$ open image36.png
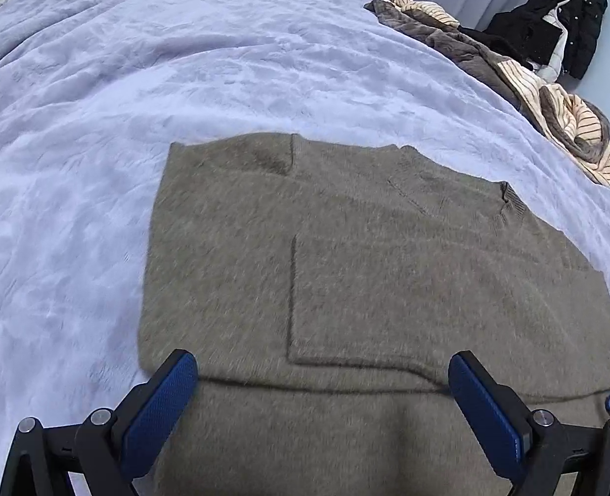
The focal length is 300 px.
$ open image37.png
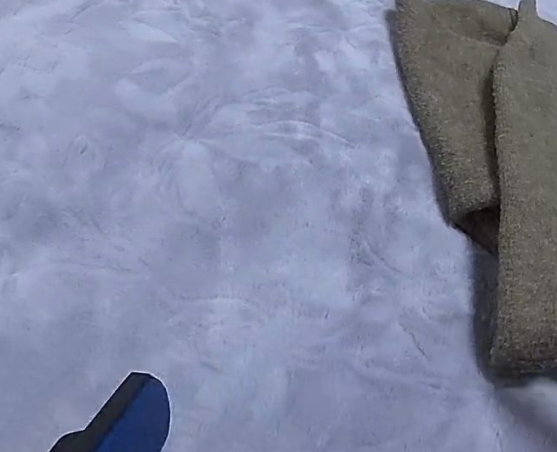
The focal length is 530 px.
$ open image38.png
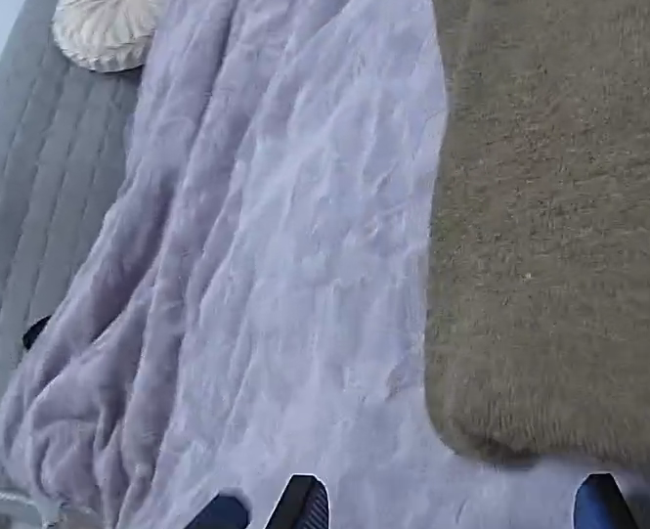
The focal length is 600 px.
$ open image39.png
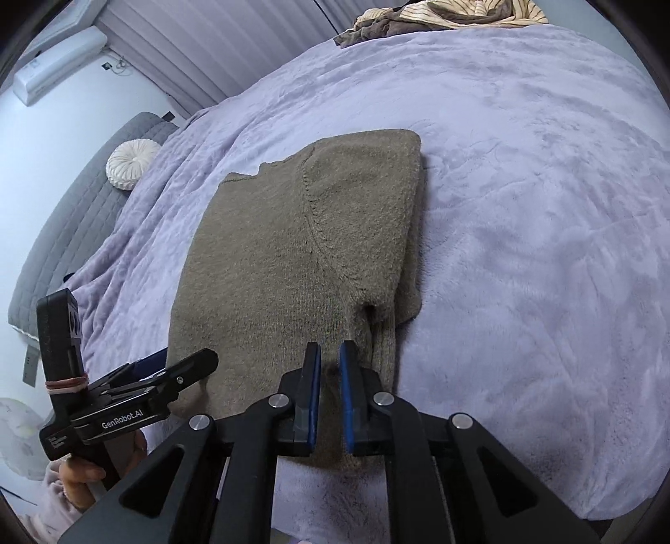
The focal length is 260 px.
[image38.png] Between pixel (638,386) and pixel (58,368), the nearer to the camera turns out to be pixel (638,386).
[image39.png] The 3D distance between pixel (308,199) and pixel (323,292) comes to 7.7 cm.
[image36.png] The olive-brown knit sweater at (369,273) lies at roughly 18.3 cm from the camera.
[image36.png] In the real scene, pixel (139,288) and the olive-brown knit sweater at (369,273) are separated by 13.6 cm, point to point.
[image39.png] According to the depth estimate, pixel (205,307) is 18.4 cm from the camera.
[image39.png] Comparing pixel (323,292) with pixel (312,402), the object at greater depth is pixel (323,292).
